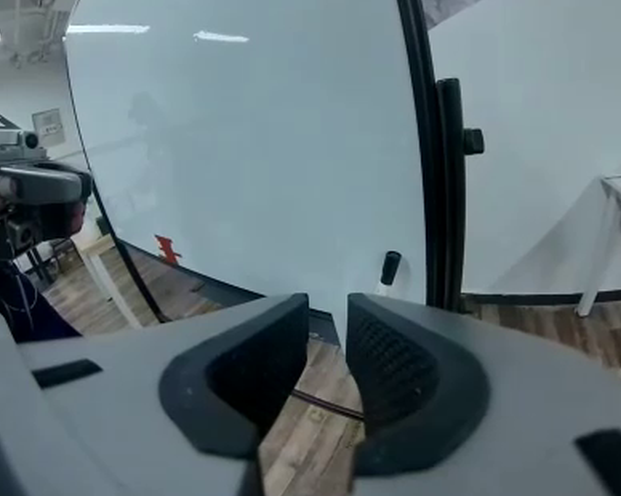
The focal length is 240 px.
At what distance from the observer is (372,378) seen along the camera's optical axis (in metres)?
0.107

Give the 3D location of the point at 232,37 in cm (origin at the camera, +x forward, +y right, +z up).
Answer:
(21.7, -10.3, 25.1)

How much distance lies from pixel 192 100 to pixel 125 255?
38.70 inches

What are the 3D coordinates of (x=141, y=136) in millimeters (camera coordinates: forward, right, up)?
(434, -379, 221)

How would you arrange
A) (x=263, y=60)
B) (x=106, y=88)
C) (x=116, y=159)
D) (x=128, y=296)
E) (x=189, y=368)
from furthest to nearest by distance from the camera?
(x=128, y=296) > (x=116, y=159) > (x=106, y=88) > (x=263, y=60) > (x=189, y=368)

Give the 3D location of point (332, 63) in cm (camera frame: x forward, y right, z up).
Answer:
(18.9, 2.0, 17.9)

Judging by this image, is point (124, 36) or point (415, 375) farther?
point (124, 36)

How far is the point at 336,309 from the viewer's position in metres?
0.397

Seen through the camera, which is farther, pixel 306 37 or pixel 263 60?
pixel 263 60

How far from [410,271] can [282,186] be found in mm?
195

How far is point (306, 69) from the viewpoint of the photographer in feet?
0.672

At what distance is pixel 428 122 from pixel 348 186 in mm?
112

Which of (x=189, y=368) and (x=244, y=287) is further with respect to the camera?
(x=244, y=287)

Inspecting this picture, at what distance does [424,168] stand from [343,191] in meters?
0.096

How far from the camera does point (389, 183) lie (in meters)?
0.237

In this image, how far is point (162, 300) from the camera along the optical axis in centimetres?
212.9

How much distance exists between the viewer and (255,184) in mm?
332

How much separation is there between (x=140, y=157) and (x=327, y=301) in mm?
521

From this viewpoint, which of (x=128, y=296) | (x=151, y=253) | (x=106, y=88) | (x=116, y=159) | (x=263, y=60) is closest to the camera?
(x=263, y=60)

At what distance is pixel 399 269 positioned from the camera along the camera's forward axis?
29.4 cm

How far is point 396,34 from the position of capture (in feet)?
0.485

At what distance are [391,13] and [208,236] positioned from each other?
46.9 cm

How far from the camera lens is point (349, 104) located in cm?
20.8
